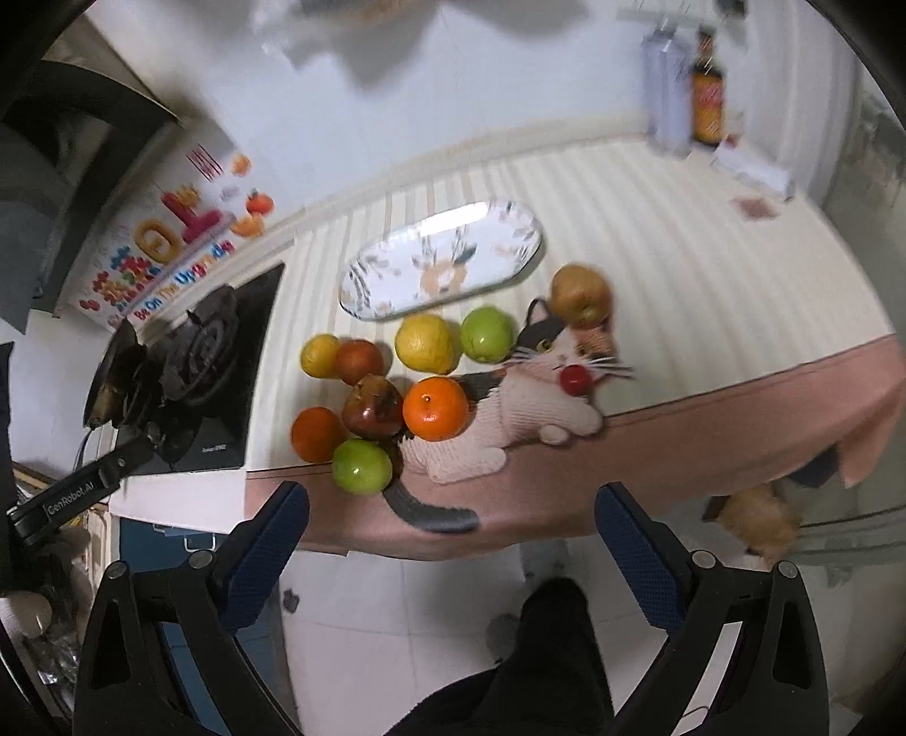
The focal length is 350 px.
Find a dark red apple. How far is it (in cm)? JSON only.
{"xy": [371, 405], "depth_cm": 33.2}
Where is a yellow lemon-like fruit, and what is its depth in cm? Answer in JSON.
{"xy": [426, 342], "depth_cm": 34.5}
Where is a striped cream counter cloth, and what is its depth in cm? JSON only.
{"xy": [708, 272], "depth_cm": 32.5}
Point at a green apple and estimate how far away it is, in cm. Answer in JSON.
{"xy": [360, 465], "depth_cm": 32.2}
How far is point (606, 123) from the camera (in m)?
0.443
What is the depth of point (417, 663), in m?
0.902
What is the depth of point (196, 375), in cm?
53.8
